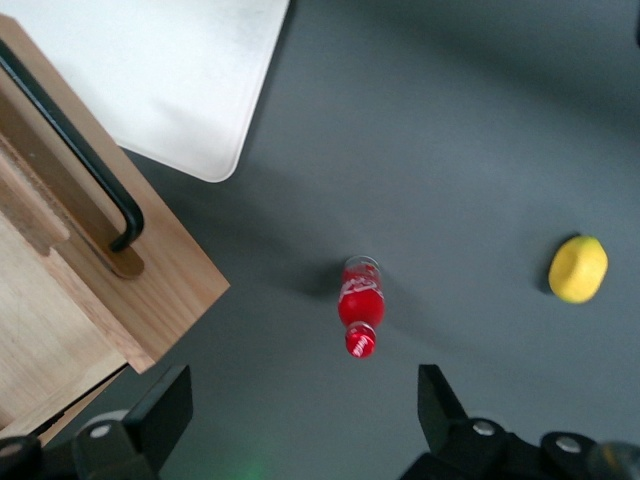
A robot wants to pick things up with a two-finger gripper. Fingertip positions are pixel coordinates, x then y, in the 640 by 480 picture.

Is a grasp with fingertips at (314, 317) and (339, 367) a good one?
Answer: No

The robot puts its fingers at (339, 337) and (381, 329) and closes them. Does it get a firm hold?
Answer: Yes

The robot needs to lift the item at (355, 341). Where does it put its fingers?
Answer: [[334, 330], [384, 331]]

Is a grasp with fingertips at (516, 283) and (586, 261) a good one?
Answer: No

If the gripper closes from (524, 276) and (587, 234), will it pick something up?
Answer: No

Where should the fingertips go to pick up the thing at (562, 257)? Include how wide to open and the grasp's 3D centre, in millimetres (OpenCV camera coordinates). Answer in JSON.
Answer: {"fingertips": [[542, 287], [605, 246]], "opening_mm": 90, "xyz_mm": [321, 35, 492]}

